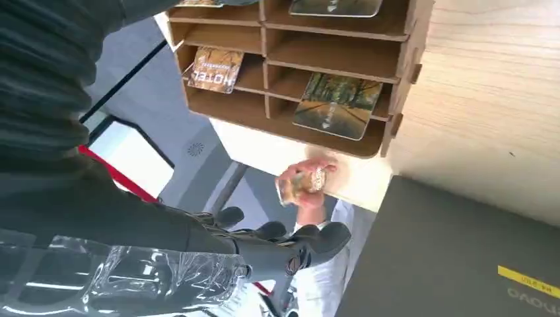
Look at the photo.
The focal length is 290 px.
Suppose a caption reads 'the tree-printed card at (337,104) appears on the right side of the hotel card at (214,68)'. Is the caption correct? Yes
Seen from the camera, does reaching the tree-printed card at (337,104) from its right put the hand between the hotel card at (214,68) and the tree-printed card at (337,104)? No
